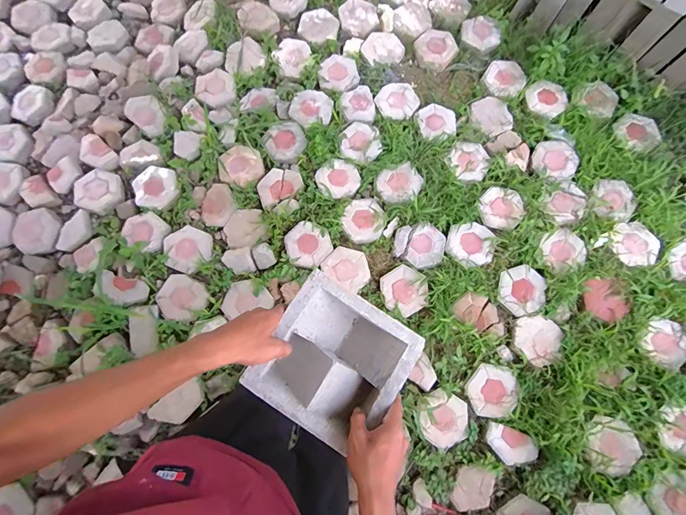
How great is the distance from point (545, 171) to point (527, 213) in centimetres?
23.6

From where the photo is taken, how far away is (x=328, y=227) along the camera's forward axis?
1520 mm

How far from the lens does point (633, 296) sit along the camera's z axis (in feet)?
4.483

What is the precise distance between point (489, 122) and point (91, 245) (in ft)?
6.193

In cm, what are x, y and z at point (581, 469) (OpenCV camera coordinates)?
(86.7, 76.9, 125.6)

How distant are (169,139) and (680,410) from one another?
7.697 ft

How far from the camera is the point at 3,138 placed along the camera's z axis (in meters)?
1.648

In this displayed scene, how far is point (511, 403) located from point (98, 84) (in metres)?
2.374

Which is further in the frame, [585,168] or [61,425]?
[585,168]

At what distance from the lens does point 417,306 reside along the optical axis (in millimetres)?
1437

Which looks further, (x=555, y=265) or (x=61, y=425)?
(x=555, y=265)

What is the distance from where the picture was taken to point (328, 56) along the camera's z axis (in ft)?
5.715

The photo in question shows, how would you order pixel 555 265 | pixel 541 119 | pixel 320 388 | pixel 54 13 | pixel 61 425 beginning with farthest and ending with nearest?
pixel 54 13 > pixel 541 119 > pixel 555 265 > pixel 320 388 > pixel 61 425

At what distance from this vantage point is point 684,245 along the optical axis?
4.684 ft

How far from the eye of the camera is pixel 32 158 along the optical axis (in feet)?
5.310

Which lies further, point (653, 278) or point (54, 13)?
point (54, 13)

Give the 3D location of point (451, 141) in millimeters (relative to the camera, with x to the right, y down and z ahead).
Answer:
(505, -538, 1605)

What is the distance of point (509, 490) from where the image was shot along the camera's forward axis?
1299 mm

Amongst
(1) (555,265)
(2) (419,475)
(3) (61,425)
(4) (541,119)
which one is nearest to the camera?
(3) (61,425)

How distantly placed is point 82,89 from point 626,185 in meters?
2.576

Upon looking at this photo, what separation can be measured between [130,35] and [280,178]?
1.181 metres

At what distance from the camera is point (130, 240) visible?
1513 mm

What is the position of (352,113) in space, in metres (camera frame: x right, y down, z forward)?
(0.044, -0.693, 1.664)
